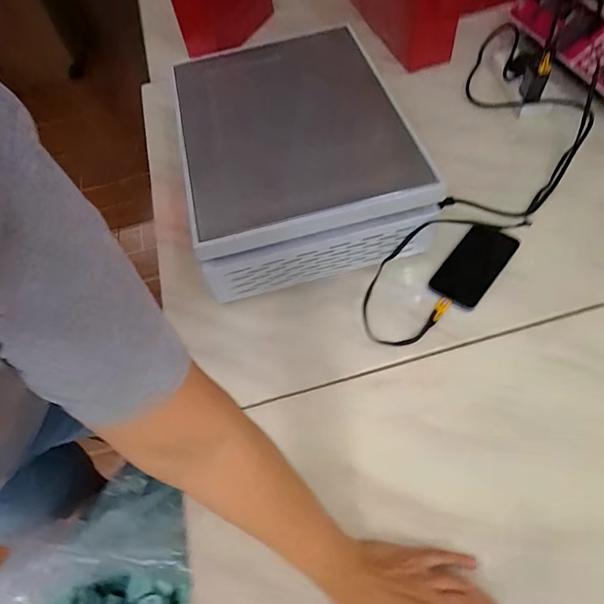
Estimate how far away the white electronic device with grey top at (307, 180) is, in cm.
65.5
